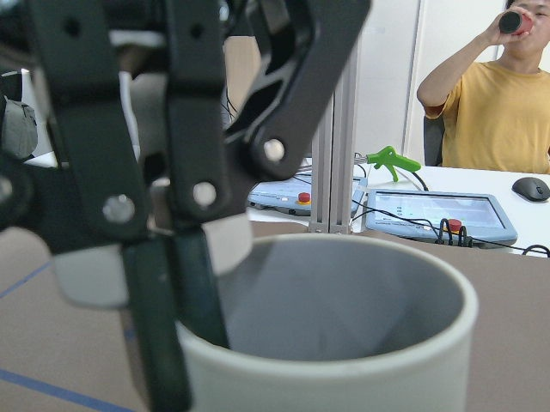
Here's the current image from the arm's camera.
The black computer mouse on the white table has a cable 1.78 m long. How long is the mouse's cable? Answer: The mouse's cable is 1.78 m long.
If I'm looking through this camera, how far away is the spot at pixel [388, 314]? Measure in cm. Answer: Roughly 14.6cm
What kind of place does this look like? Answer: A lab or workshop with tables
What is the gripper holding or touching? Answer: It has one finger inside a white cup and appears to be gripping the cup's rim.
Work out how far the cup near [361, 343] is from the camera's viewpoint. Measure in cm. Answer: Roughly 15.3cm
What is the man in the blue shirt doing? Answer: His shirt is yellow; he's drinking.
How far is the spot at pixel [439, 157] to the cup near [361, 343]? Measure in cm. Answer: Roughly 158.4cm
